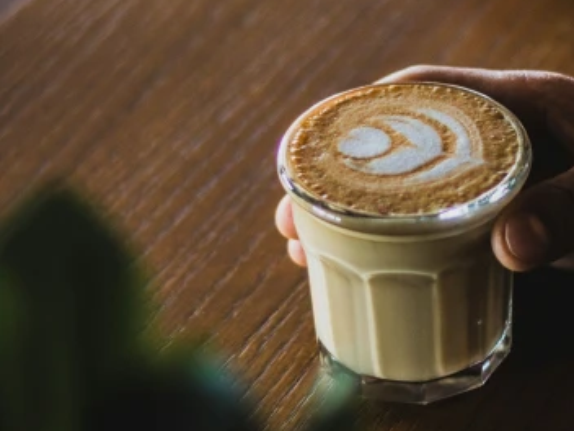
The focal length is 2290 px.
- the beige drink real-world length (centimeters): 10
